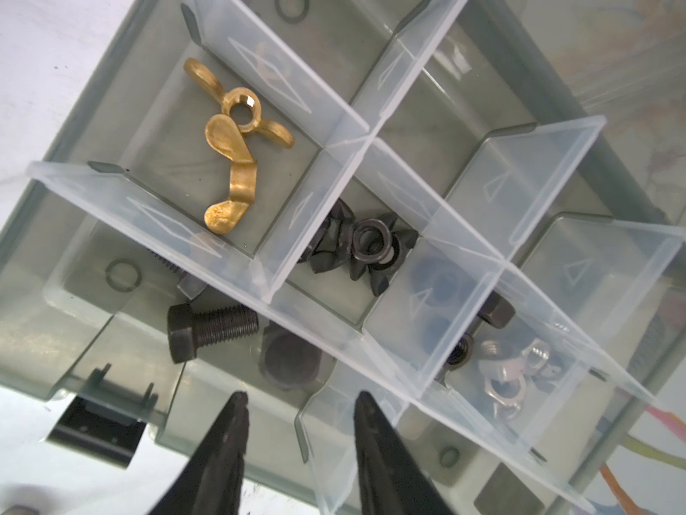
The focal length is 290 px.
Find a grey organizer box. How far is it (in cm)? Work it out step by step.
Pixel: (67, 340)
Opposite edges: (67, 126), (606, 342)
Span in pixels = √((606 − 67)² + (342 − 126)²) = 581 px
Physical span ≈ 23.2 cm
Depth = focal length × physical span ÷ span in pixels = 290 × 23.2 ÷ 581 = 11.6 cm
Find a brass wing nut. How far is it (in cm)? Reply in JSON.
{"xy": [225, 134], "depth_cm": 12.2}
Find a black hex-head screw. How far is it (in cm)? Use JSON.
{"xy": [194, 331], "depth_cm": 12.9}
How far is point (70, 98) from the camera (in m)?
0.123
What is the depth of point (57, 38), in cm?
11.8
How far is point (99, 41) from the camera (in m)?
0.121
